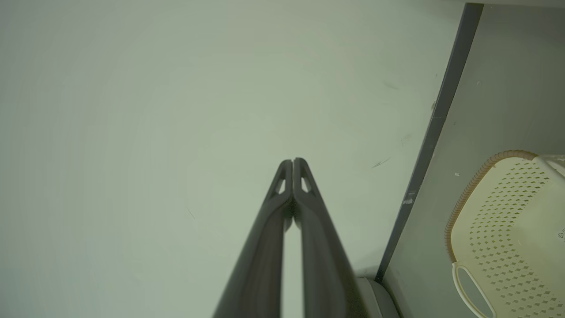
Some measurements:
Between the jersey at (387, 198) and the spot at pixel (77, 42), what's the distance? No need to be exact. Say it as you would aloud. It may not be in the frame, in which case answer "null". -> null
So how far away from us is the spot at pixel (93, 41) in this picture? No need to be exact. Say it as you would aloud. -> three hundred ninety-two millimetres
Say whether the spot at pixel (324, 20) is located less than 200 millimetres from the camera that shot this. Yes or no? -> no
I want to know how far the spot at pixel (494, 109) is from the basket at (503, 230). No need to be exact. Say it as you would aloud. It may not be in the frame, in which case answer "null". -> two hundred thirty-nine millimetres
